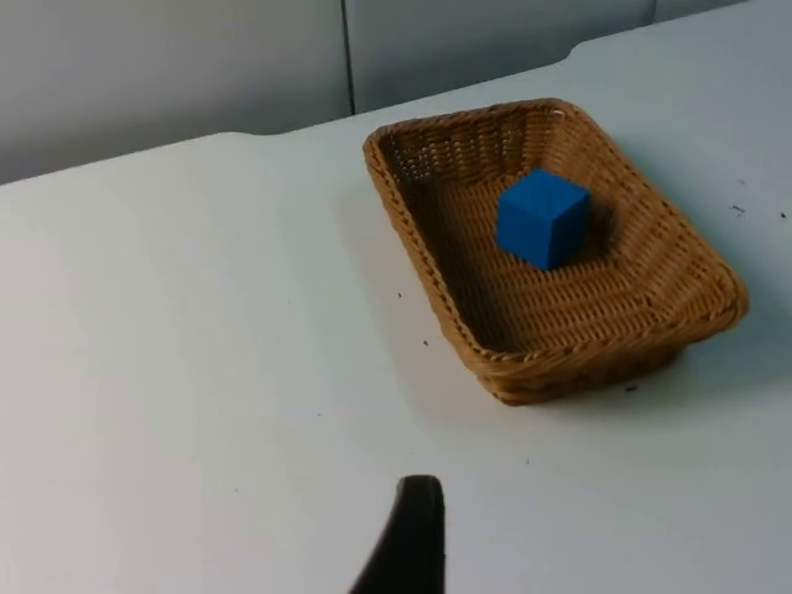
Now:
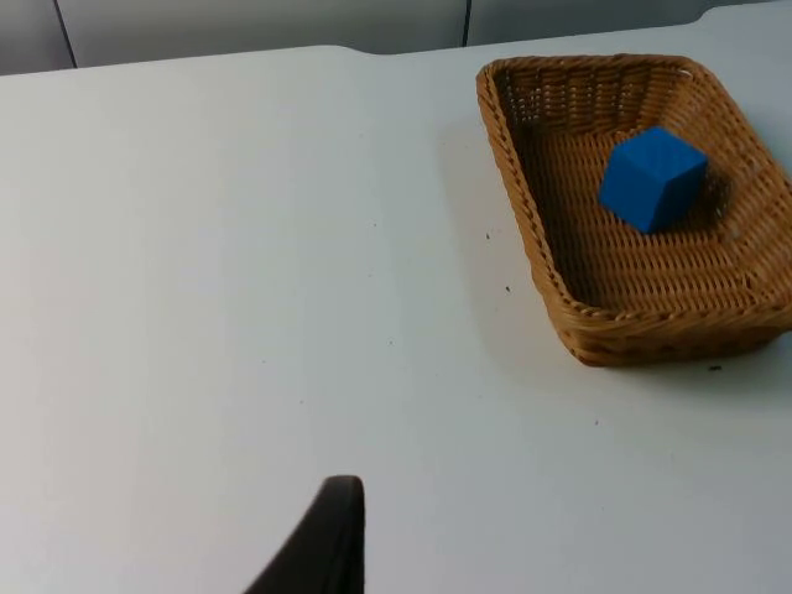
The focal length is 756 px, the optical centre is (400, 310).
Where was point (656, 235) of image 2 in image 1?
[556, 270]
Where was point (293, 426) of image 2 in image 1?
[229, 521]
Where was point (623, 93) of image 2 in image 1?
[503, 140]
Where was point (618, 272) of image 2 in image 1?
[525, 311]
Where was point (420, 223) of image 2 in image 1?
[331, 293]
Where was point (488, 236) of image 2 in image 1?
[398, 296]
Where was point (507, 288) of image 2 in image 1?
[425, 343]
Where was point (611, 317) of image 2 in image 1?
[520, 359]
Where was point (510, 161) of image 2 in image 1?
[405, 222]
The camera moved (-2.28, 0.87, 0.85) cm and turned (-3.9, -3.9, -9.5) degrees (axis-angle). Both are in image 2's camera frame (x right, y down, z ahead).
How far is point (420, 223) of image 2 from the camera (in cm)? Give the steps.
In image 1: (331, 293)
Lens distortion: small
With the camera's turn undone = (331, 293) rotated by (3.9, 3.9, 9.5) degrees = (390, 235)
Disparity in x = 390 - 420 = -30 px
Pixels from centre = 390 - 400 = -10 px
Depth = (focal length * move right - pixels from centre * move ahead) / disparity = (756 * (-2.28) - (-10) * 0.85) / (-30) = (-1723.68 - (-8.5)) / (-30) = -1715.18 / (-30) = 57.2 cm
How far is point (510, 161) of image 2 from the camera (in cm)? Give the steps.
In image 1: (405, 222)
Lens distortion: small
With the camera's turn undone = (405, 222) rotated by (3.9, 3.9, 9.5) degrees = (476, 176)
Disparity in x = 476 - 510 = -34 px
Pixels from centre = 476 - 400 = 76 px
Depth = (focal length * move right - pixels from centre * move ahead) / disparity = (756 * (-2.28) - 76 * 0.85) / (-34) = (-1723.68 - 64.6) / (-34) = -1788.28 / (-34) = 52.6 cm
